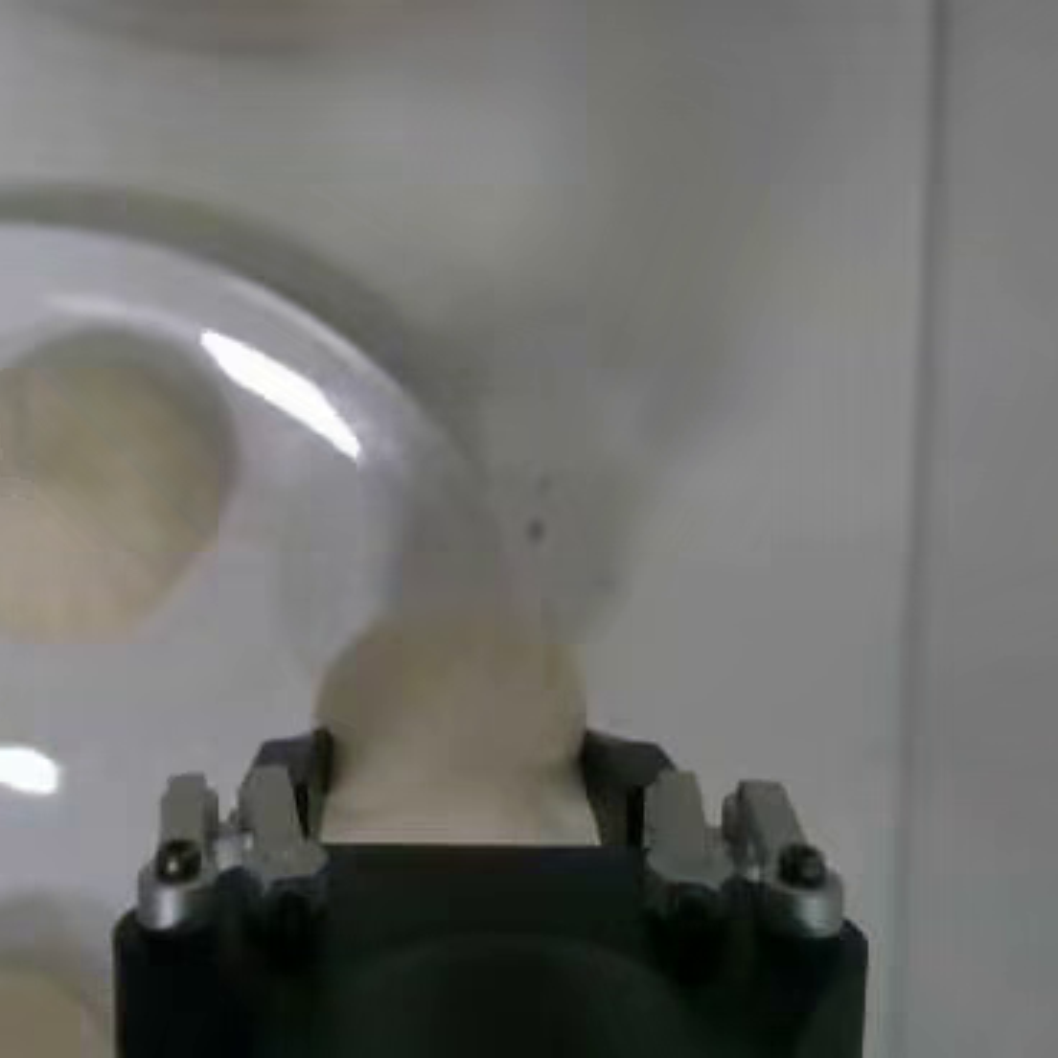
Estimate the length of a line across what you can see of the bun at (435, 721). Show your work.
Physical span ~ 6.7 cm
Endpoints: (317, 721), (585, 721)
Apparent span = 585 - 317 = 268 px
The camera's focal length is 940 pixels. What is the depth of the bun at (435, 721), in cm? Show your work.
Distance = focal length * physical span / apparent span = 940 * 6.7 / 268 = 23.5 cm
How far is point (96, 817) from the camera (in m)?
0.28
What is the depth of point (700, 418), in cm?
33.7
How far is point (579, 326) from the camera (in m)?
0.33
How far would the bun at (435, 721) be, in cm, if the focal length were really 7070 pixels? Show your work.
Distance = focal length * physical span / apparent span = 7070 * 6.7 / 268 = 176.8 cm
